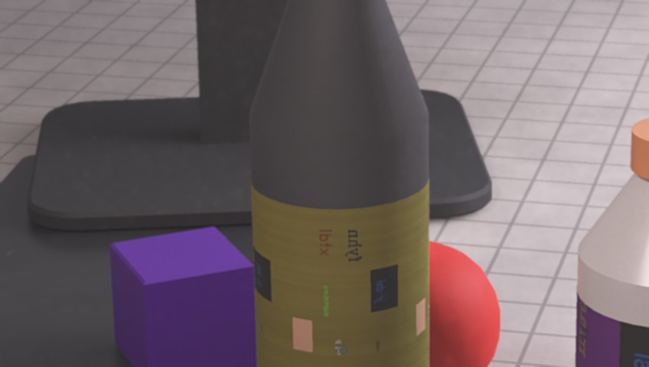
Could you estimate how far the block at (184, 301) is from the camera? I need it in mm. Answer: 849
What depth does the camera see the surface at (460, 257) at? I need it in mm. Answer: 827
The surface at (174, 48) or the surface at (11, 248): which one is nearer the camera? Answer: surface at (11, 248)
